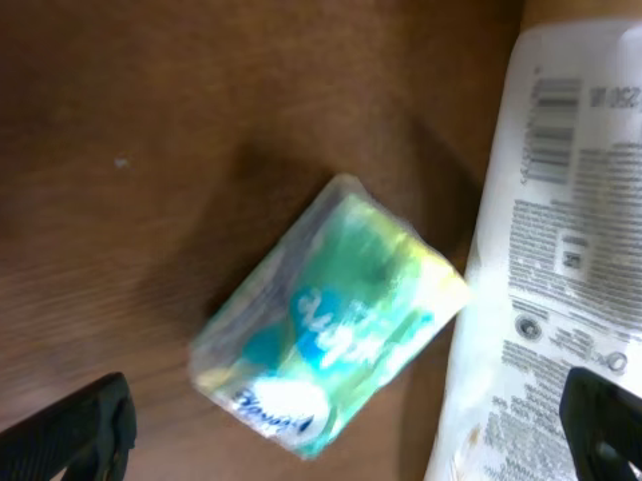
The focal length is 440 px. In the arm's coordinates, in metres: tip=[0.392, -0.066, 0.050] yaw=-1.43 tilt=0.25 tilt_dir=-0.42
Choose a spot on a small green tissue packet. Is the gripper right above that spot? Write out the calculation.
Small green tissue packet: at (353, 293)
Going straight down, the gripper lands at: (335, 345)
Gap right in the image ≈ 0.005 m
Gap up in the image ≈ 0.014 m
Image right, in the arm's axes = (cos(yaw), sin(yaw)) = (cos(-1.43), sin(-1.43)) = (0.140, -0.990)
Image up, in the arm's axes = (-sin(yaw), cos(yaw)) = (0.990, 0.140)
Move = gap right · image right + gap up · image up = 0.005 · (0.140, -0.990) + 0.014 · (0.990, 0.140) = (0.015, -0.003) m
New position = tip + move = (0.392, -0.066) + (0.015, -0.003) = (0.407, -0.069) m
Length of the move = √(0.015² + (-0.003)²) = 0.015 m
Lined up (within 0.02 m)? 0.015 < 0.02, so yes
